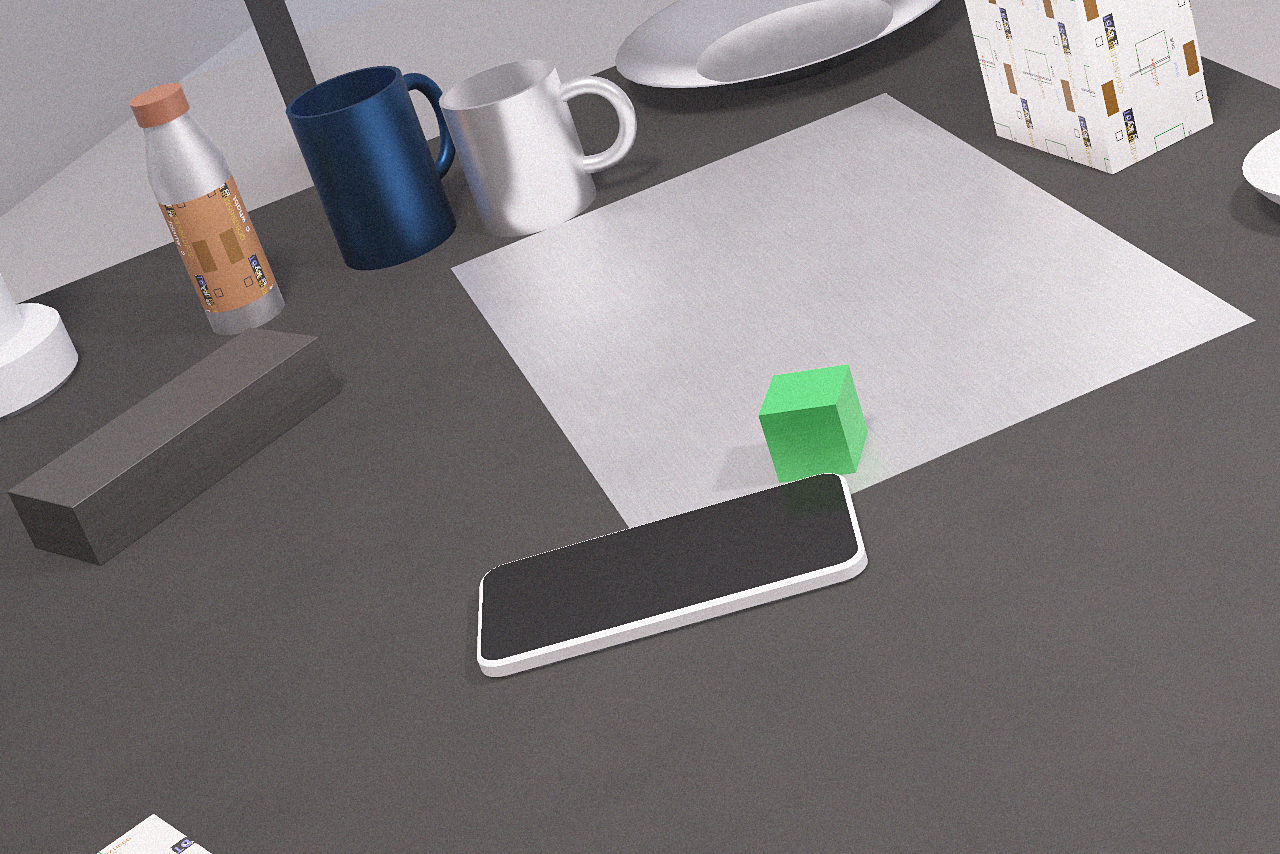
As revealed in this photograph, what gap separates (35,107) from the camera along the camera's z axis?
4.999m

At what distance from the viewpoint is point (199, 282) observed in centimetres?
125.8

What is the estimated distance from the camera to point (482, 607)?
35.47 inches

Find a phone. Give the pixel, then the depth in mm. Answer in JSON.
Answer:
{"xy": [668, 574], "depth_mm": 880}

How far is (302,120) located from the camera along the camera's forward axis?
125.4 cm

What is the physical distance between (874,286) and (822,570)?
0.846 ft

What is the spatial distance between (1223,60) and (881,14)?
2.372m

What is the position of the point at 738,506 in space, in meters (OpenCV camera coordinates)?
(0.040, 0.033, 0.911)

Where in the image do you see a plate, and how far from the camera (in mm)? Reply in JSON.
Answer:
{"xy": [757, 40], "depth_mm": 1434}

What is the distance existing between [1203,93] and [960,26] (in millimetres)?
271

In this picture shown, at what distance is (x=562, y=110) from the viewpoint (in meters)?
1.257

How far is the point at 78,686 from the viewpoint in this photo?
96.2 centimetres

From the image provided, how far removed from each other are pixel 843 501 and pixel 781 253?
0.277m

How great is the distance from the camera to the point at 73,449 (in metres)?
1.103

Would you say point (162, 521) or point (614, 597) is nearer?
point (614, 597)

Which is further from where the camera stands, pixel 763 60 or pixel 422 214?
pixel 763 60

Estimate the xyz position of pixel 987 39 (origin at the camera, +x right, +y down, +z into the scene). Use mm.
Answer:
(180, -201, 1151)

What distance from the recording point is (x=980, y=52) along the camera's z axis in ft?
3.819

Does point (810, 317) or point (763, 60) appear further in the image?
point (763, 60)
